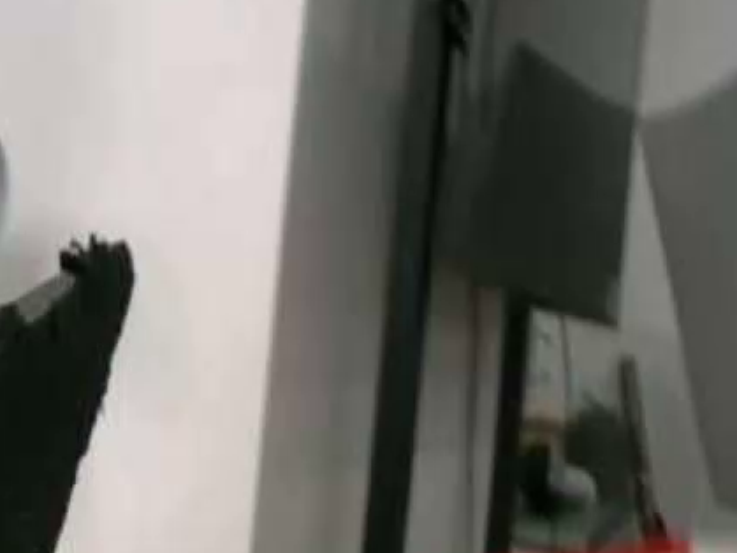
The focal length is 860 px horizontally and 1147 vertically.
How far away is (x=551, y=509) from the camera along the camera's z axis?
198.9 cm

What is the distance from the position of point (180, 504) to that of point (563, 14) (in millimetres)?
619

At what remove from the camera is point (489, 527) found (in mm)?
1445

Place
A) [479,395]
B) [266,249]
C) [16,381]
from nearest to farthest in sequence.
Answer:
[16,381] < [266,249] < [479,395]

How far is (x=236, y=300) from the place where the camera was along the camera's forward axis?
925mm

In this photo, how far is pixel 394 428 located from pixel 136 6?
0.477 metres

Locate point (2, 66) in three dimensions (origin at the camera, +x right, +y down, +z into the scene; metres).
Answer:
(-0.457, -0.198, 1.101)

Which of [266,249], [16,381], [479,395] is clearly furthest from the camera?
[479,395]

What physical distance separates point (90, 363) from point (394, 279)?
2.835ft

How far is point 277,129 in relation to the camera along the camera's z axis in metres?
0.924

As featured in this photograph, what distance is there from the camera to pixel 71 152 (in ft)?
3.422

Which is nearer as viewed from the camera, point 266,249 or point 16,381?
point 16,381

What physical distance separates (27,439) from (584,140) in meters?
1.182

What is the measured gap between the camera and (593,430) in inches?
96.02

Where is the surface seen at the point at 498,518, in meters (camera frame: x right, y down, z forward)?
(0.223, 0.309, 1.451)

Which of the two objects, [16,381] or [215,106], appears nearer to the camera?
[16,381]

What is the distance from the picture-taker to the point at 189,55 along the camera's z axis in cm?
98.2

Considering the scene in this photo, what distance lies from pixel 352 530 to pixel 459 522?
34.7 centimetres

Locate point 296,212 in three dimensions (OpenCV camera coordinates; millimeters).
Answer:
(-76, -51, 927)

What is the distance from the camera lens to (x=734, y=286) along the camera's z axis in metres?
1.668

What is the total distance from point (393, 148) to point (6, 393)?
1028 millimetres

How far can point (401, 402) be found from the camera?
3.148 feet

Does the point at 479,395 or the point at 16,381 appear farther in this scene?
the point at 479,395
